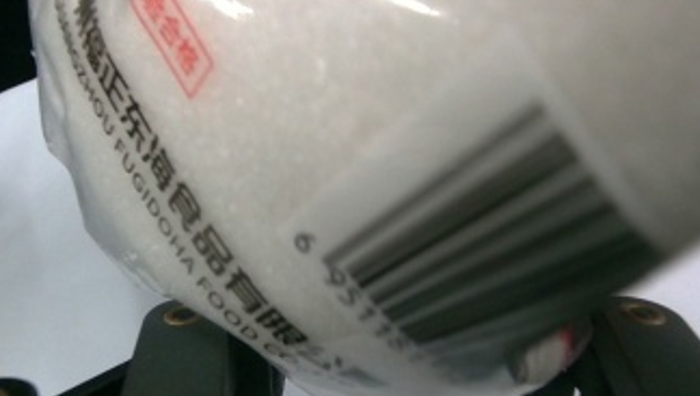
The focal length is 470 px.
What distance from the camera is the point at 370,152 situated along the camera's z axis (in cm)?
4.5

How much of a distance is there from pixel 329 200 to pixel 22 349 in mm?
198

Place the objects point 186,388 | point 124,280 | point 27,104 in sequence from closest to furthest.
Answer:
1. point 186,388
2. point 124,280
3. point 27,104

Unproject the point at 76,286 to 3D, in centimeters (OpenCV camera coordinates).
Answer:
(-11.8, 3.8, 20.1)

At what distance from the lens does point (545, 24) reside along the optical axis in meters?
0.04

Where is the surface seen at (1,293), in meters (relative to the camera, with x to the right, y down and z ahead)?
(-0.157, 0.043, 0.207)

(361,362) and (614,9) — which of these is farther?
(361,362)

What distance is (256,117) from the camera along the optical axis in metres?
0.05

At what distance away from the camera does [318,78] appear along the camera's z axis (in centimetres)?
4.6

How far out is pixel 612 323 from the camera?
0.223 feet

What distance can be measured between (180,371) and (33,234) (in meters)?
0.21

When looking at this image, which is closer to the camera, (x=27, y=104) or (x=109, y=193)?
(x=109, y=193)

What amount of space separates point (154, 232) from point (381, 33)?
3.8cm

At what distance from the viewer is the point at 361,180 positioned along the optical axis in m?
0.05

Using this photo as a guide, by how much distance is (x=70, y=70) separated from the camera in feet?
0.19

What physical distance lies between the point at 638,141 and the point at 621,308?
44 millimetres

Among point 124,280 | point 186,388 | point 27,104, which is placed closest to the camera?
point 186,388

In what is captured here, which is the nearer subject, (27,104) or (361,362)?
(361,362)

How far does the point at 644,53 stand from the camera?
38 mm

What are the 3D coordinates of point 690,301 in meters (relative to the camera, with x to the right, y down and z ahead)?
(0.110, 0.034, 0.151)

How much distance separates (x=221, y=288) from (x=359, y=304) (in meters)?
0.02

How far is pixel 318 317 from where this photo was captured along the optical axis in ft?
0.18
